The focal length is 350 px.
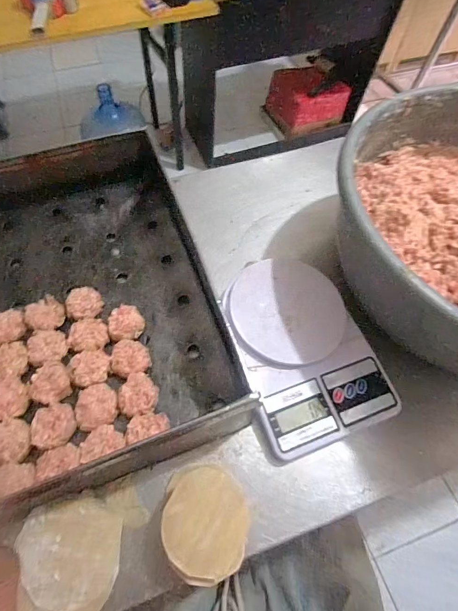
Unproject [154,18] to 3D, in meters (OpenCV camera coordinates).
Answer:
(-0.229, -0.884, 0.931)

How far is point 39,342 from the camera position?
0.39 meters

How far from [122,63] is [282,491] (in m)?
2.59

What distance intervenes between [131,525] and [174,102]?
1.44 m

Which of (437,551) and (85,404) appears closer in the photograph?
(85,404)

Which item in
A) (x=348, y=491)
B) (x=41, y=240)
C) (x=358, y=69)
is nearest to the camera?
(x=348, y=491)

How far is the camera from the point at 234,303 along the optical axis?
16.72 inches

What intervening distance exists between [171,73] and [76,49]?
4.035 ft

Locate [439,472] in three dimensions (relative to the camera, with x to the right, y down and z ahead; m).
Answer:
(0.618, 0.477, 1.162)

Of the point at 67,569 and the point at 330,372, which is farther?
the point at 330,372

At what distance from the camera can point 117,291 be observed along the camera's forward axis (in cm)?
44.9

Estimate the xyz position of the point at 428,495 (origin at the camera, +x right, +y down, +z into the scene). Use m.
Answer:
(0.573, 0.534, 1.143)

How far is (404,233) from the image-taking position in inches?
16.29

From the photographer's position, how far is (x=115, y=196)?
1.638 ft

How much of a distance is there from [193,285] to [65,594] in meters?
0.31

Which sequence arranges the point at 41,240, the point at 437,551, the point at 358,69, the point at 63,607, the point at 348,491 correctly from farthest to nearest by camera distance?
the point at 358,69
the point at 437,551
the point at 41,240
the point at 348,491
the point at 63,607

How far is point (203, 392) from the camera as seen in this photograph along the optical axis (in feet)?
1.31

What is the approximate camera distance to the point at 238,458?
389 mm

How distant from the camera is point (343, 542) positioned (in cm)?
53.9

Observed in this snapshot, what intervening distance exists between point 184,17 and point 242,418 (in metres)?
1.21

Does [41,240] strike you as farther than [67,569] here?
Yes

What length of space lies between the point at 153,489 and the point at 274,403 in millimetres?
150

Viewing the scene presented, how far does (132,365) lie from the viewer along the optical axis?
0.39 m
